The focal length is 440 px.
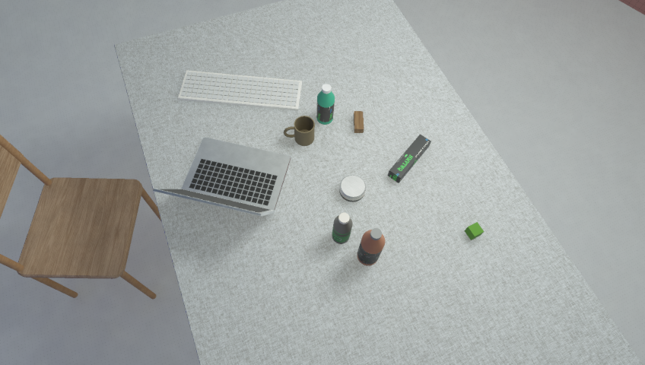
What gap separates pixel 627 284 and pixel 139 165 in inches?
105.41

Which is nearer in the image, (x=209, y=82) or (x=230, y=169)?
(x=230, y=169)

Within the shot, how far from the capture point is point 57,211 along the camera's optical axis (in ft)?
6.065

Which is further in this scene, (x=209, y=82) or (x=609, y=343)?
(x=209, y=82)

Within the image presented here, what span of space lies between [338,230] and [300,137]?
372 mm

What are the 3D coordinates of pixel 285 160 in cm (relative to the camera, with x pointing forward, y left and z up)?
(147.2, 12.4, 7.5)

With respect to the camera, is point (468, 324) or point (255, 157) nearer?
point (468, 324)

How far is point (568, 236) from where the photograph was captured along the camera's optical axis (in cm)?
236.3

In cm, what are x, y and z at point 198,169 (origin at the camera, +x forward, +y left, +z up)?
(144.4, 40.9, 4.1)

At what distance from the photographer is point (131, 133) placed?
257.8 centimetres

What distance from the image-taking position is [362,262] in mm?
1318

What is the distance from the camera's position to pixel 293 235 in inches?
53.69

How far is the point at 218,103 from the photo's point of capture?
158.1 centimetres

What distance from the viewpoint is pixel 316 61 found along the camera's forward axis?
66.51 inches

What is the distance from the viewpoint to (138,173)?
245.8 centimetres

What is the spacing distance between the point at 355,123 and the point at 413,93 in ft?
0.896

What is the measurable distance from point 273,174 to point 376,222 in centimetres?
36.9

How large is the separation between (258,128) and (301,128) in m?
0.150

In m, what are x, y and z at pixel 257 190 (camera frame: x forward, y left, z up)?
(1.416, 0.210, -0.026)

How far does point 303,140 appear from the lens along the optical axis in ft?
4.859

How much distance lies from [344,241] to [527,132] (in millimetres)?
1836
